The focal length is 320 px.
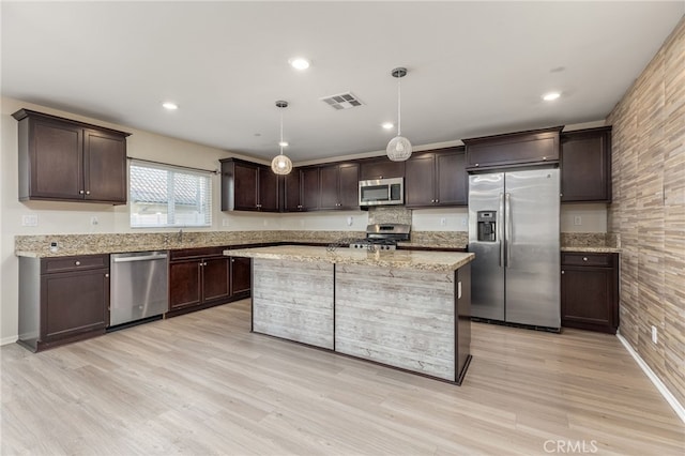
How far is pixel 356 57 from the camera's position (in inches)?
96.2

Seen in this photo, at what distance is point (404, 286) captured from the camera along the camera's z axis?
264 centimetres

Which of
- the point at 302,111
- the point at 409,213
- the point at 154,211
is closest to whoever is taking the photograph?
the point at 302,111

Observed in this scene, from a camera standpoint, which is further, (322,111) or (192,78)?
(322,111)

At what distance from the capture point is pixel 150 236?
14.5 feet

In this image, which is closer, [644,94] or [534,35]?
[534,35]

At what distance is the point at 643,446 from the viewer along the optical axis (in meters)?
1.73

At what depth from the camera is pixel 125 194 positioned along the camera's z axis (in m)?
3.93

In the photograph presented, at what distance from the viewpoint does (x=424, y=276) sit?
2.54 metres

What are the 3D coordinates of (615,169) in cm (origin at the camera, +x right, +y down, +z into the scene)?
(298, -64, 352)

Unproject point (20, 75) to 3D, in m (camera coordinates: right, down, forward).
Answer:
(-2.73, -1.30, 2.74)

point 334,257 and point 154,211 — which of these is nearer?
point 334,257

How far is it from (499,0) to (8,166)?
14.9 ft

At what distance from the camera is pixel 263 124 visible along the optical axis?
4102mm

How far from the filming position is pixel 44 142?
128 inches

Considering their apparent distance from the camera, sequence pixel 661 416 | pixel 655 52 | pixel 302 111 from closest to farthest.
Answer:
pixel 661 416
pixel 655 52
pixel 302 111

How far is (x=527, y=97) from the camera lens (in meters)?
3.22

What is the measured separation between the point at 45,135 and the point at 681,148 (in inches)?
210

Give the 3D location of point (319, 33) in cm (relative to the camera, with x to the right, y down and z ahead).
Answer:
(-15, -130, 216)

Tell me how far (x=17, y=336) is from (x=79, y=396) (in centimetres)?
186

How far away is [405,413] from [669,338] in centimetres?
190

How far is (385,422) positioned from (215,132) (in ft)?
13.3

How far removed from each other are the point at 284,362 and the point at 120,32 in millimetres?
2733
